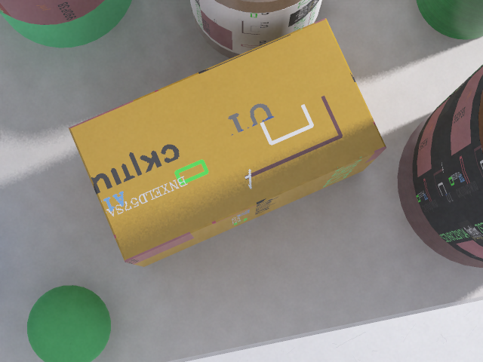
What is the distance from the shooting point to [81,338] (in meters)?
0.40

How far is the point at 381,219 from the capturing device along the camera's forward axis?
1.464 feet

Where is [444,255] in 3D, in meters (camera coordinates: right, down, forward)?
(0.102, 0.037, 0.439)

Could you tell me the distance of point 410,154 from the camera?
418 mm

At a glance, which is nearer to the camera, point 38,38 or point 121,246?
point 121,246

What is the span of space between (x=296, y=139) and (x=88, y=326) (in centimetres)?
13.1

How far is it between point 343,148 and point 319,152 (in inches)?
0.41

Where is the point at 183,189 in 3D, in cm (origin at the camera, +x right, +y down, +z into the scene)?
(-2.5, 0.4, 37.3)

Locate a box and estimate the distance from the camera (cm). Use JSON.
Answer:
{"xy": [228, 144], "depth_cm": 37.6}

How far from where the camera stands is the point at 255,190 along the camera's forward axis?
373mm

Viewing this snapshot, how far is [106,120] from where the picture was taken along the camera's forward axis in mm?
377

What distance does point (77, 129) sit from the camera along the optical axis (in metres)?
0.38

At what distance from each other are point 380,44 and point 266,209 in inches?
4.42

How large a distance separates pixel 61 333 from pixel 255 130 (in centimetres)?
13.0

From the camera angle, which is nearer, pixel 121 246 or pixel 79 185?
pixel 121 246

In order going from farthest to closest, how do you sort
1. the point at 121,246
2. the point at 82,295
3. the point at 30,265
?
the point at 30,265
the point at 82,295
the point at 121,246

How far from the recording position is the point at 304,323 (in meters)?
0.44

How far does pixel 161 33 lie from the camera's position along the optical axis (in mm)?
459
